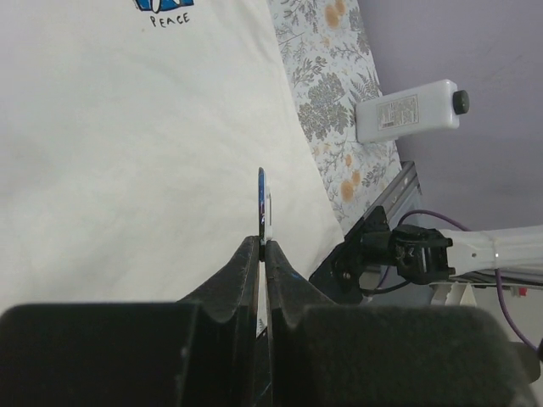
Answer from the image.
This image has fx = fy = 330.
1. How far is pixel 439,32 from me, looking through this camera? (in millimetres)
~612 millimetres
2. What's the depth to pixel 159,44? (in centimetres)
~34.6 centimetres
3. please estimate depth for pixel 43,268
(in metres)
~0.268 metres
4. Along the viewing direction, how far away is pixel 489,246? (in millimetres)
~474 millimetres
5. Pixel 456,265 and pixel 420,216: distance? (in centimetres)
~34.8 centimetres
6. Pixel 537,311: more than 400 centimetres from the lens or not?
no
